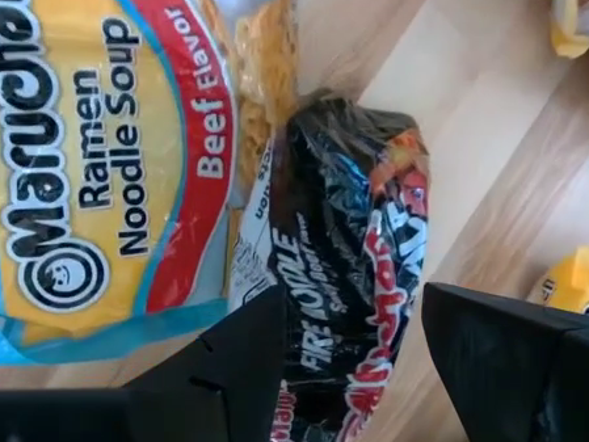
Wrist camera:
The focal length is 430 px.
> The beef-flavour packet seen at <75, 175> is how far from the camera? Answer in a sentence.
I'd estimate 0.121 meters.
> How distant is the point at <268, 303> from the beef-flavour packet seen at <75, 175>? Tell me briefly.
Estimated: 0.070 meters.
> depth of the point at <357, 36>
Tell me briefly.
About 0.187 meters from the camera.
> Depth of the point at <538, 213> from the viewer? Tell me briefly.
Roughly 0.238 meters.
